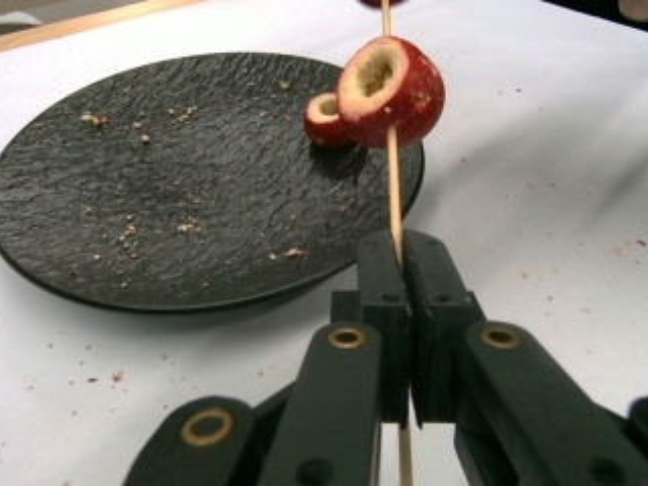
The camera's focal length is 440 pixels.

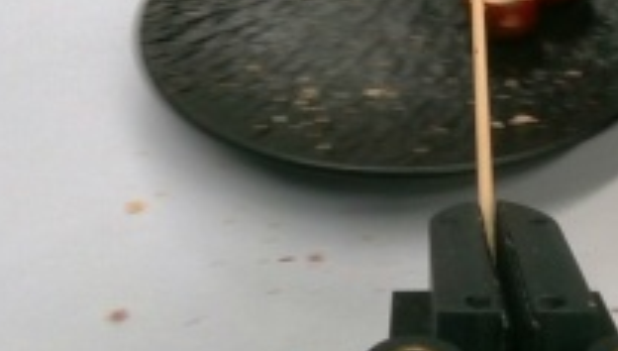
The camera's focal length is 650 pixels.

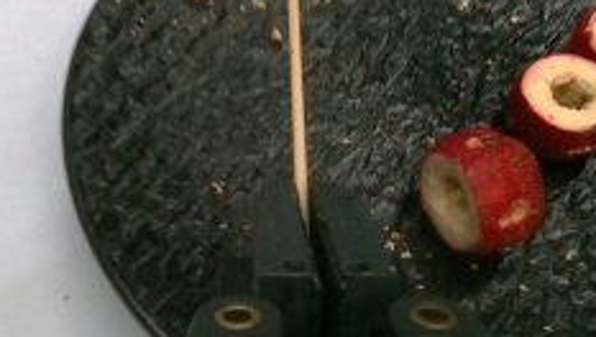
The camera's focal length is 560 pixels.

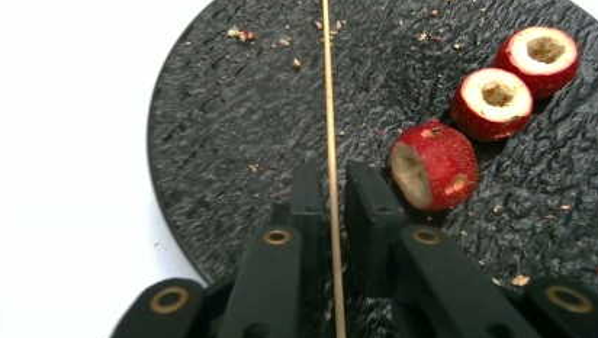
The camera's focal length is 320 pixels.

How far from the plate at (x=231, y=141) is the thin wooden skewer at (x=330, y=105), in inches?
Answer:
1.9 inches
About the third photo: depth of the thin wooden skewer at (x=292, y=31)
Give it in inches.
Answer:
7.1 inches
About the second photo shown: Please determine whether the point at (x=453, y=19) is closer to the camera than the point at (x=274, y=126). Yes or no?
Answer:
No
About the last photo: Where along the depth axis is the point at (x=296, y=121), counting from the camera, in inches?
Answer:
5.4 inches
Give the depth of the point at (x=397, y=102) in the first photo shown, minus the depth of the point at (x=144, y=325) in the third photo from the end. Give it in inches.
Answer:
-3.2 inches
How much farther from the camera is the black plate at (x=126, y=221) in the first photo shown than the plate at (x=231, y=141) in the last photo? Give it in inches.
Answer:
3.0 inches
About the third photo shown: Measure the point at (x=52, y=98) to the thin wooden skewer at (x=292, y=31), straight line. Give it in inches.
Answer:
3.2 inches
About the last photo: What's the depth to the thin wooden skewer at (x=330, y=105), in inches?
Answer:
5.6 inches
